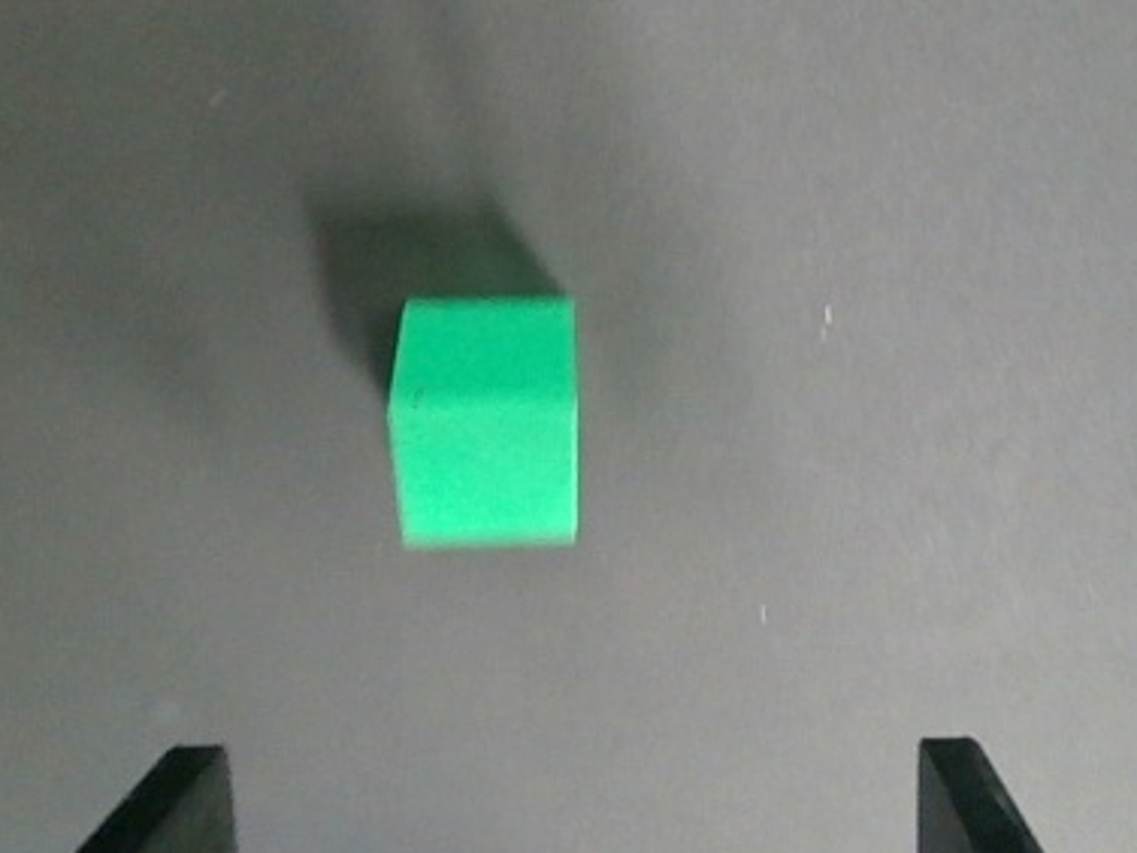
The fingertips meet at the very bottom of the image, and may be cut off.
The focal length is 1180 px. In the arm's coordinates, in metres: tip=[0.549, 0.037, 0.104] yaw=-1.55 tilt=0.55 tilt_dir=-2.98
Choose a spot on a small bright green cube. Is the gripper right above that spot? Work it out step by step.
Small bright green cube: pixel (485, 364)
Spot straight below the gripper: (563, 463)
Error right in the picture: about -0.015 m
Error up in the picture: about 0.015 m
Picture right, in the arm's axes = (cos(yaw), sin(yaw)) = (cos(-1.55), sin(-1.55)) = (0.021, -1.000)
Picture up, in the arm's axes = (-sin(yaw), cos(yaw)) = (1.000, 0.021)
Move = error right * picture right + error up * picture up = -0.015 * (0.021, -1.000) + 0.015 * (1.000, 0.021) = (0.015, 0.015) m
Target = tip + move = (0.549, 0.037) + (0.015, 0.015) = (0.564, 0.052) m
Length of the move = sqrt(0.015^2 + 0.015^2) = 0.021 m
Lined up (within 0.02 m)? 0.021 >= 0.02, so no
